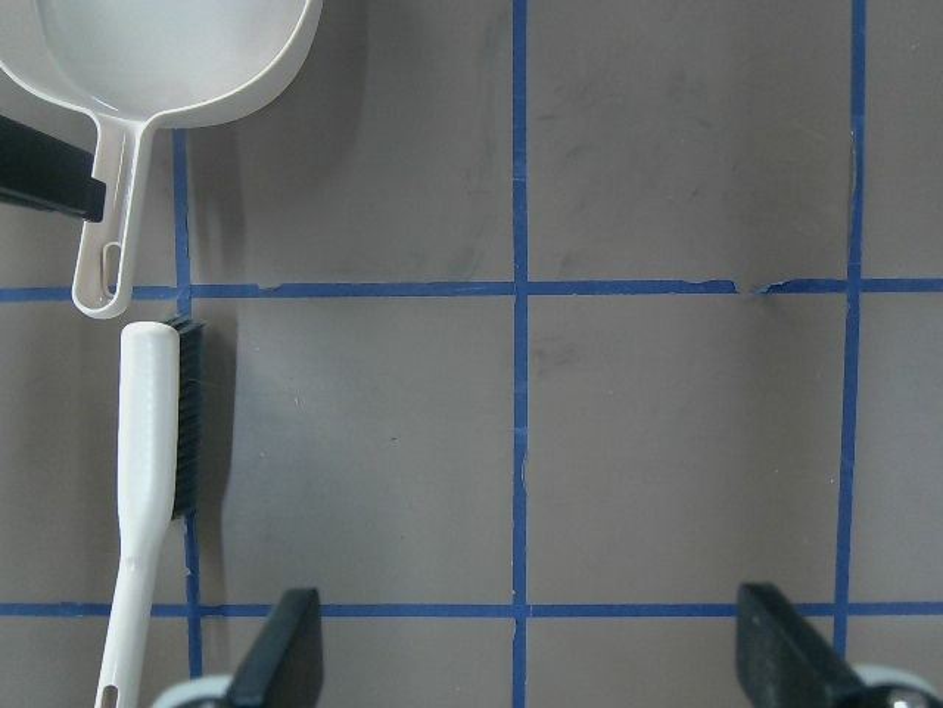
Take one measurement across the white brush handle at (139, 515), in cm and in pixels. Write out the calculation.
Physical size ≈ 3.2 cm
Endpoints: (119, 514), (170, 518)
Apparent size = √((170 − 119)² + (518 − 514)²) = 51 px
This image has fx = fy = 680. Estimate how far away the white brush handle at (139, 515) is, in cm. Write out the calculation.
Distance from the camera = focal length × physical size ÷ apparent size = 680 × 3.2 ÷ 51 = 42.7 cm
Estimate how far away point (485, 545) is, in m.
0.504
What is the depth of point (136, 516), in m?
0.448
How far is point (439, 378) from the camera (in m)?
0.495
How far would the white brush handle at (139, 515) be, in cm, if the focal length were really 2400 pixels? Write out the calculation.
Distance from the camera = focal length × physical size ÷ apparent size = 2400 × 3.2 ÷ 51 = 150.6 cm
